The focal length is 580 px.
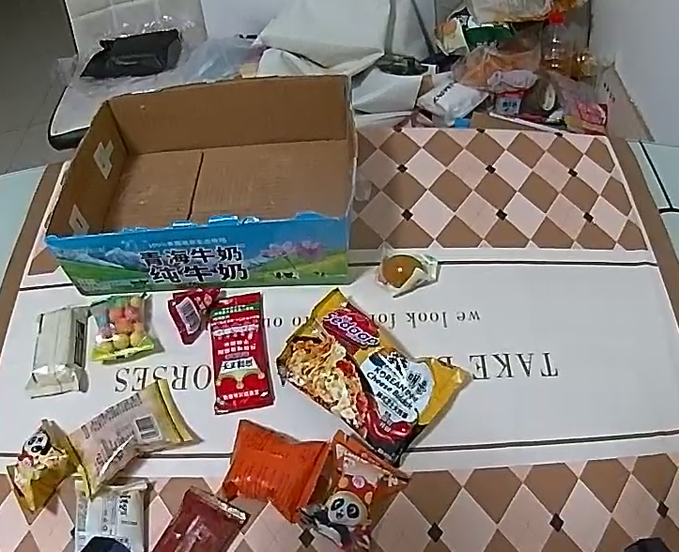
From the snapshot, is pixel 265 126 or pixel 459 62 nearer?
pixel 265 126

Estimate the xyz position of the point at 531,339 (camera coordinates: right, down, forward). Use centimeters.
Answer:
(21.8, 6.9, 63.2)

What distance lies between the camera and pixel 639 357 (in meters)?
0.612

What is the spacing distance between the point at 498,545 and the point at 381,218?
1.384 feet

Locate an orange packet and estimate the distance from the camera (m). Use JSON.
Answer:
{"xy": [276, 469], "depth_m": 0.522}

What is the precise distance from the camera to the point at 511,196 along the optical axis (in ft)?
2.489

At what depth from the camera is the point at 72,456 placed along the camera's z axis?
21.79 inches

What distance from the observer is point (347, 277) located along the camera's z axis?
0.686m

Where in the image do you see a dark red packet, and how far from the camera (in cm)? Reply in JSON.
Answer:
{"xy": [196, 538], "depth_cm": 51.2}

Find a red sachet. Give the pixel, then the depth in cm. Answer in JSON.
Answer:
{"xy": [240, 352], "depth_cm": 63.1}

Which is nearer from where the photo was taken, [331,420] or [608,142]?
[331,420]

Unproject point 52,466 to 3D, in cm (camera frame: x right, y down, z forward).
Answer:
(-30.4, 18.4, 52.7)

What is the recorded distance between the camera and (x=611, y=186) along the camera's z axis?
772 millimetres

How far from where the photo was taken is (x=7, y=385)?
2.041 ft

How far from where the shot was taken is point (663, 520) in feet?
1.645

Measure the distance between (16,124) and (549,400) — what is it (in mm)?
2254

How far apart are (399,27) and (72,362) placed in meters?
1.032

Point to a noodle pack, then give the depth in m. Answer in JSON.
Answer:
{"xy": [375, 374], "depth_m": 0.581}

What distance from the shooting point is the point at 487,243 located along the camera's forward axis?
2.339 feet

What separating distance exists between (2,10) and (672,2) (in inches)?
137.47
